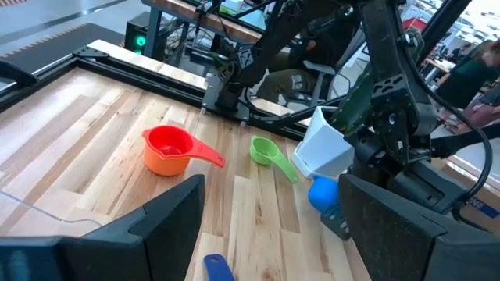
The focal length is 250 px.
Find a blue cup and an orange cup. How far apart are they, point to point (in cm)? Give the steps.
Blue cup: pixel (323, 192), depth ≈ 48.3 cm
Orange cup: pixel (173, 147), depth ≈ 46.9 cm
Difference in the image plane ≈ 29.7 cm
Depth difference = 48.3 - 46.9 = 1.4 cm
Total distance = sqrt(difference in the image plane^2 + depth difference^2) = sqrt(29.7^2 + 1.4^2) = 29.7 cm
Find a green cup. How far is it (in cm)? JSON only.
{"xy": [266, 154], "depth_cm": 58.4}
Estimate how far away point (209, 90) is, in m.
0.697
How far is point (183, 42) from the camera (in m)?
2.671
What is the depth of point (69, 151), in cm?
40.6
